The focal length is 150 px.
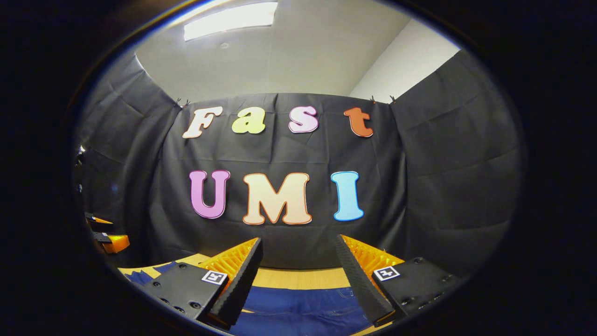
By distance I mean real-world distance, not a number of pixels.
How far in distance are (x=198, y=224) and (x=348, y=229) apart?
82.8cm

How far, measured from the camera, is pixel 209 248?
63.8 centimetres

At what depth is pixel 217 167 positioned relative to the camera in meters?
0.71

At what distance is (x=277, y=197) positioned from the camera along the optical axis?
0.71m

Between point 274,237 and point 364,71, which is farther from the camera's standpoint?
point 364,71

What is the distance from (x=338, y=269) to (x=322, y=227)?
327 mm

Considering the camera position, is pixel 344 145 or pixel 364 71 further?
pixel 364 71

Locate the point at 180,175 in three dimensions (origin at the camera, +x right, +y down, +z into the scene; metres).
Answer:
(-0.698, 0.027, 0.669)

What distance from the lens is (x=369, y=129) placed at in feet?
2.79

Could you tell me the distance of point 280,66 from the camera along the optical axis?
1.37 meters

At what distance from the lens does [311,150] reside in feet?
2.59

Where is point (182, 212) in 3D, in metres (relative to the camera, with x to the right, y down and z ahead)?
(-0.682, 0.271, 0.642)

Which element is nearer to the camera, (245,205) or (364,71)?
(245,205)

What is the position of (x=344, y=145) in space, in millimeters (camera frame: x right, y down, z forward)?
(257, -166, 806)

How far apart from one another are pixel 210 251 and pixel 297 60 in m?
2.16

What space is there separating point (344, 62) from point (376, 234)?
1.97 meters

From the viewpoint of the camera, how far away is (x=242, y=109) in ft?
2.68

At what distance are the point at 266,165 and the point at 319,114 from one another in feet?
1.58

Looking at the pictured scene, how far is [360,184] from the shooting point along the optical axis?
0.76m

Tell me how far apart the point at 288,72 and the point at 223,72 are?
87.3cm

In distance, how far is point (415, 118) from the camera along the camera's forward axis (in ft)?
2.25
